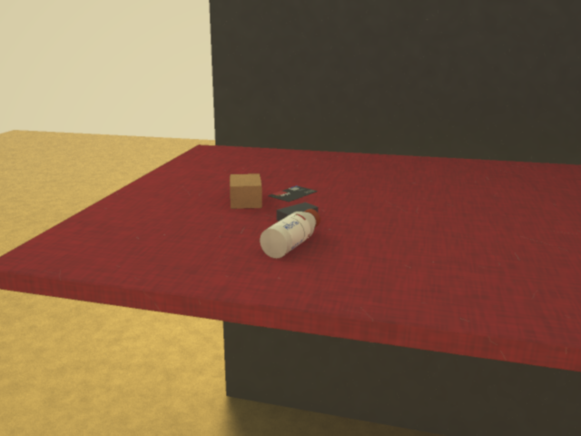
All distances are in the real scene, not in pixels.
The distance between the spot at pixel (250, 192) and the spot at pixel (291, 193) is 11.7cm.
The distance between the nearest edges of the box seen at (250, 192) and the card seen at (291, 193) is 1.4cm.
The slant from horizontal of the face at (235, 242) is 0 deg.
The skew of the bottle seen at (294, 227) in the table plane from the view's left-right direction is 61 deg.
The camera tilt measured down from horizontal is 20 deg.
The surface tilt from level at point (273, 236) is 90 deg.
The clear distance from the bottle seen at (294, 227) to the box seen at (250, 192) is 12.2cm.
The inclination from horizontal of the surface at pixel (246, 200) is 90 deg.
